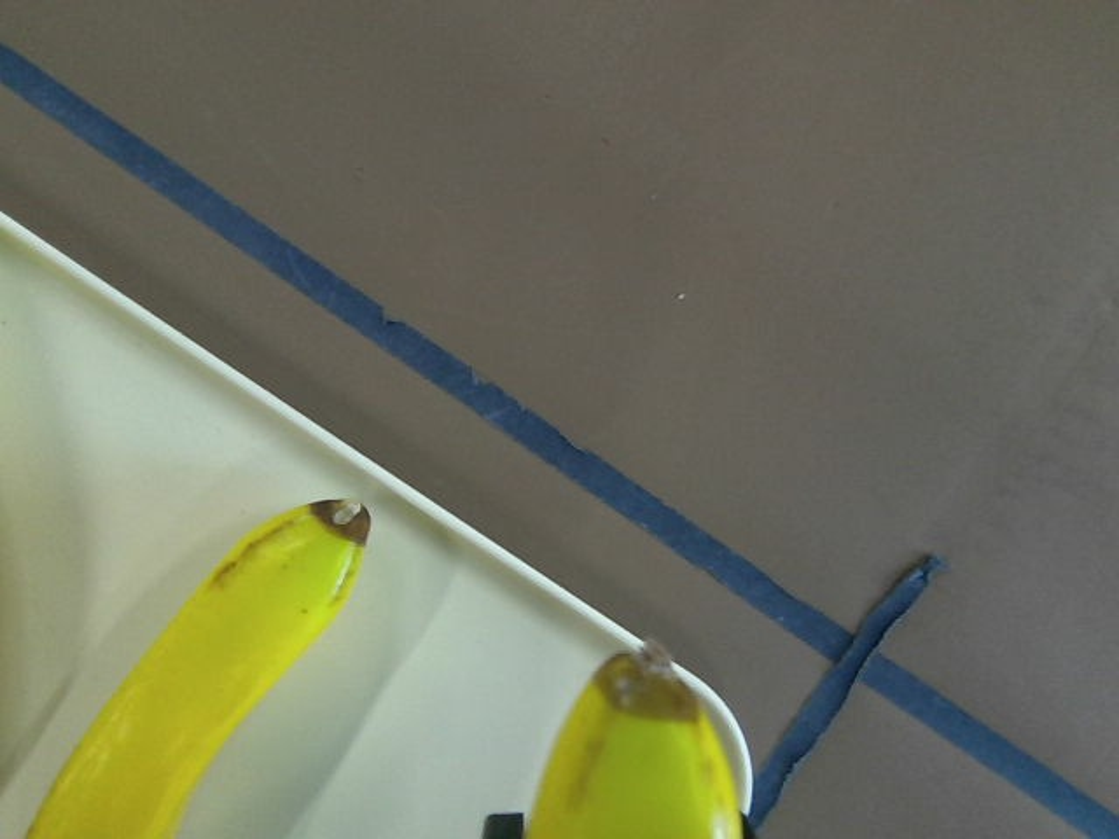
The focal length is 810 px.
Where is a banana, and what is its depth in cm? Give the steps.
Location: (126, 785)
Opposite edges: (155, 642), (249, 711)
Apparent span = sqrt((249 - 155)**2 + (711 - 642)**2) = 117 px
Physical span ~ 2.9 cm
Depth = focal length * physical span / apparent span = 810 * 2.9 / 117 = 20.1 cm
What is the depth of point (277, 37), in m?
0.233
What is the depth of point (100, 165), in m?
0.231
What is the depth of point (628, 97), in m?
0.234
